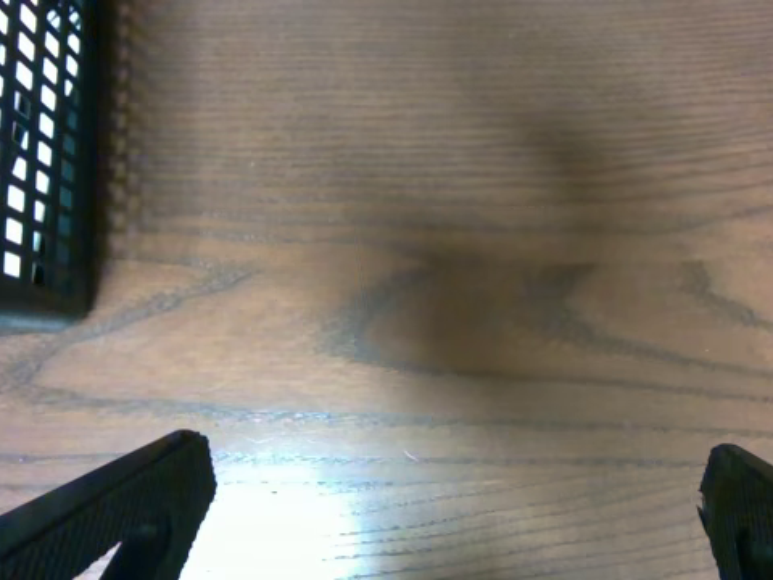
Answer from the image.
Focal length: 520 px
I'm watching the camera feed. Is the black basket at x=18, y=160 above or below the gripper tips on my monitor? Above.
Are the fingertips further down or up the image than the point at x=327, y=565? Up.
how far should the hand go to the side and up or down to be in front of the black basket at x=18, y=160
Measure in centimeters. Left by 15.7 cm and up by 3.6 cm.
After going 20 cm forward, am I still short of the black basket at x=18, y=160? Nope.
